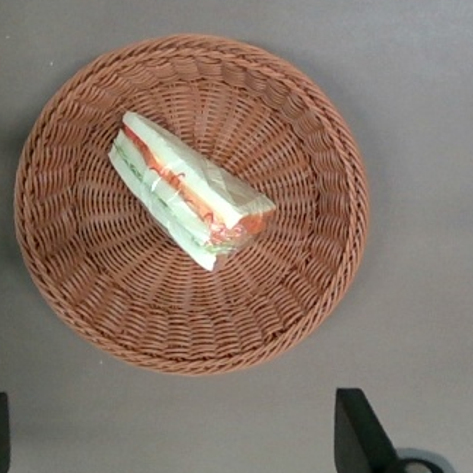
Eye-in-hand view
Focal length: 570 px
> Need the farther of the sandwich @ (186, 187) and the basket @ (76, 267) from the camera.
basket
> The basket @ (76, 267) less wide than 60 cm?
Yep
